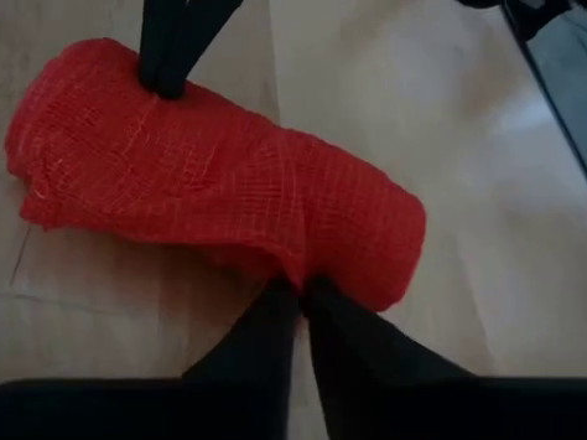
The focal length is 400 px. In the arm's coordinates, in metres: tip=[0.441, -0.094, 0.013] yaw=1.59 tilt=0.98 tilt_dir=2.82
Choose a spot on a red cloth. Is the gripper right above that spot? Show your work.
Red cloth: pixel (146, 167)
Spot straight below the gripper: (284, 307)
Offset right in the picture ≈ -0.048 m
Offset up in the picture ≈ 0.020 m
Picture right, in the arm's axes = (cos(yaw), sin(yaw)) = (cos(1.59), sin(1.59)) = (-0.019, 1.000)
Picture up, in the arm's axes = (-sin(yaw), cos(yaw)) = (-1.000, -0.019)
Move = offset right × picture right + offset up × picture up = -0.048 × (-0.019, 1.000) + 0.020 × (-1.000, -0.019) = (-0.019, -0.048) m
Target = tip + move = (0.441, -0.094) + (-0.019, -0.048) = (0.422, -0.142) m
Distance to move = √((-0.019)² + (-0.048)²) = 0.052 m
Lined up (within 0.02 m)? 0.052 ≥ 0.02, so no
